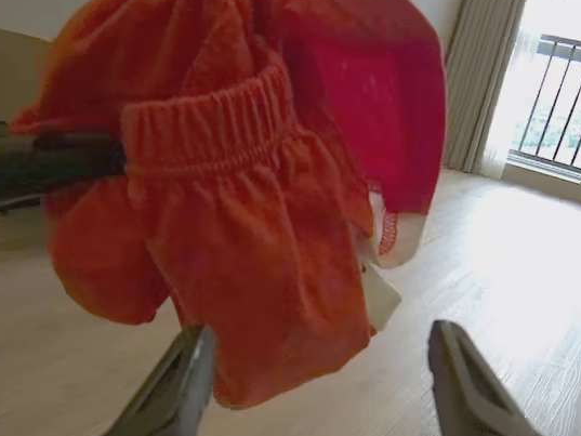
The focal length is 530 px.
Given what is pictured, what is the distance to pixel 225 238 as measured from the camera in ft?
0.479

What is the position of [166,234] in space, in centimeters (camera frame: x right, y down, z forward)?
(-3.4, 0.5, 14.7)

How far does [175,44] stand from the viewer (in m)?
0.149

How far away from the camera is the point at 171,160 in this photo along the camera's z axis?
144mm

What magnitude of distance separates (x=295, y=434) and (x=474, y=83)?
2.983 metres

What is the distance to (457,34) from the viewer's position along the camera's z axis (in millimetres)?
3398

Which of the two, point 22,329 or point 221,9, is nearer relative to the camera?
point 221,9

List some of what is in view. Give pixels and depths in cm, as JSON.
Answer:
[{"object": "shorts", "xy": [232, 167], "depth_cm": 14.6}]

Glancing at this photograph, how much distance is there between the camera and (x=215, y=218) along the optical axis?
0.478 ft

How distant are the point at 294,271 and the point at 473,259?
184.7 centimetres

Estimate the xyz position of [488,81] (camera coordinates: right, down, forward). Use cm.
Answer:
(122.4, -83.9, 330.7)

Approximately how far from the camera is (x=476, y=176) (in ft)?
10.877

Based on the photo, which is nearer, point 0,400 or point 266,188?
point 266,188

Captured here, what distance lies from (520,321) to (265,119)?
1510 millimetres

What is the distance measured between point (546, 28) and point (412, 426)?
313.8 cm

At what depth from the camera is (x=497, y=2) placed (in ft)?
10.611

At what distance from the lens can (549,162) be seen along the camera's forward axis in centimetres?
339.9

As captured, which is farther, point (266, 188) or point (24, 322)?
point (24, 322)
